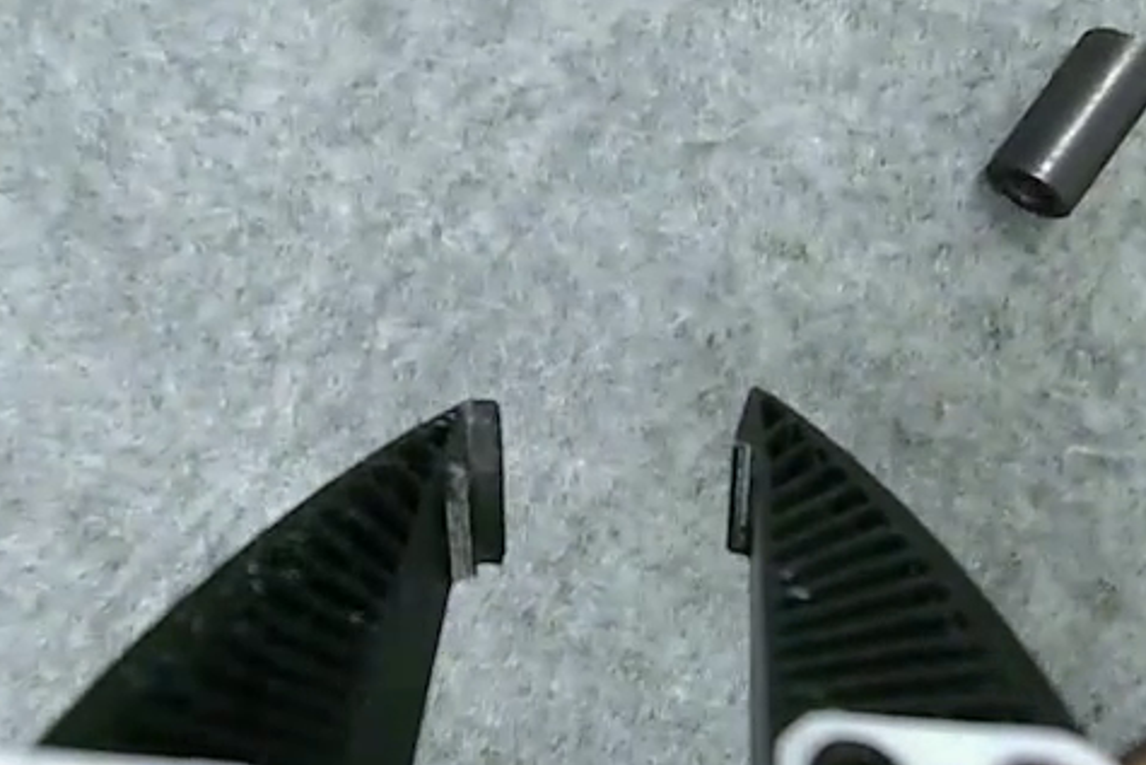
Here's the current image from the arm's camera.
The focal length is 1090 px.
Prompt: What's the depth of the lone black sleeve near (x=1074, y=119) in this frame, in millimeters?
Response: 188 millimeters

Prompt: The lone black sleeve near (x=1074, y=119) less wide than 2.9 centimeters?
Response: yes

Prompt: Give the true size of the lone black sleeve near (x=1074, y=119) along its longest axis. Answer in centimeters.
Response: 3 centimeters

